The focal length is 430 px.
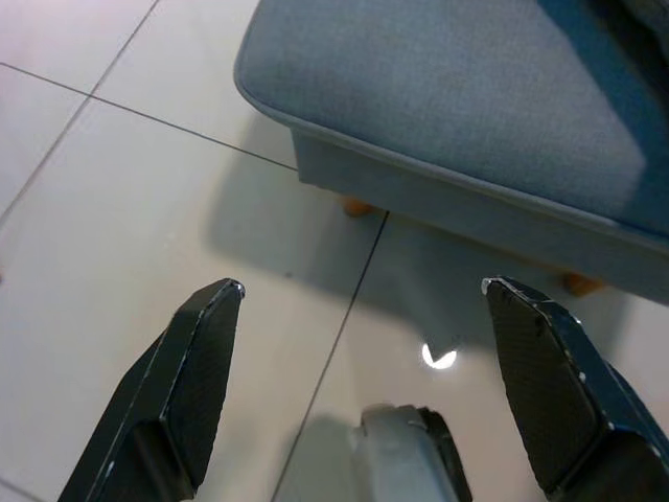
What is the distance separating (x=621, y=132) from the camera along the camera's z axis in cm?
28.8

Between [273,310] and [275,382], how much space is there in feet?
0.342

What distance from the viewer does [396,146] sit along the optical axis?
324 mm

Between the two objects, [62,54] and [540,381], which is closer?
[540,381]

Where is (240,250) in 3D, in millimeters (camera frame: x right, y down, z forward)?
(-156, -3, 671)

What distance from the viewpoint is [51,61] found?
31.03 inches

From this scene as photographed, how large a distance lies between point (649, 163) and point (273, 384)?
1.663 feet

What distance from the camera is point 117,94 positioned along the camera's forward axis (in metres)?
0.760

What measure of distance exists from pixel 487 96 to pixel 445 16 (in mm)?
77

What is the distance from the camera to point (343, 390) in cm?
60.5

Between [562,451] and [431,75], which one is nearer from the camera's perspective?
[562,451]

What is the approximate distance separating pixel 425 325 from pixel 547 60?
0.410m

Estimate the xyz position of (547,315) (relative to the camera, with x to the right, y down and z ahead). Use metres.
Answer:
(0.041, 0.013, 0.085)

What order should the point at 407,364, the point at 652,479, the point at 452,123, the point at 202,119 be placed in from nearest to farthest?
the point at 652,479 < the point at 452,123 < the point at 407,364 < the point at 202,119

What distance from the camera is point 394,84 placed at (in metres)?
0.316

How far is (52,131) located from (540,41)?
31.31 inches

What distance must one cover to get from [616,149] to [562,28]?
0.330 feet

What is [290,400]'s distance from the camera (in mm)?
602

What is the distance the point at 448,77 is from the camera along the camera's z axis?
310mm

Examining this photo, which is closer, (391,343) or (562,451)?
(562,451)

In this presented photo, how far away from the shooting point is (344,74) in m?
0.327

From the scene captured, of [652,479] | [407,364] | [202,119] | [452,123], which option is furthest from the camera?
[202,119]

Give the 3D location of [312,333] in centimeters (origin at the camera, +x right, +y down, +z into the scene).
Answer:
(-4.1, 11.9, 63.0)
